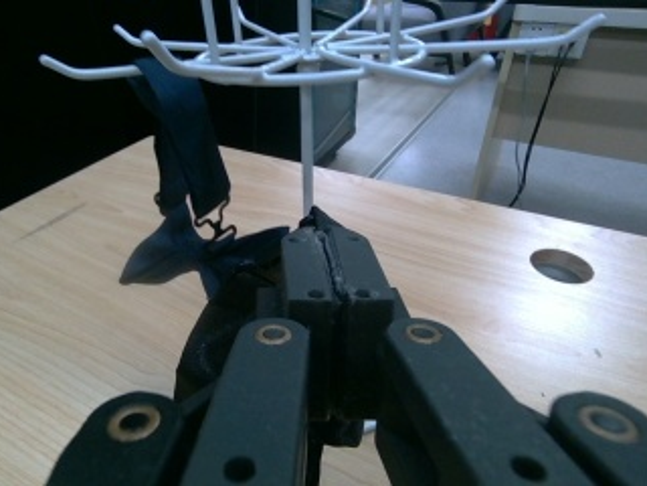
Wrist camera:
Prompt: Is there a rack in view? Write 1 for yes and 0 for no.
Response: 1

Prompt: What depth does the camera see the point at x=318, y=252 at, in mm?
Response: The point at x=318, y=252 has a depth from the camera of 98mm.

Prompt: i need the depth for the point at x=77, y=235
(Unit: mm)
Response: The depth at the point at x=77, y=235 is 422mm.

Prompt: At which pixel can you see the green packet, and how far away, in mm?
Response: This image doesn't seem to have a green packet in it.

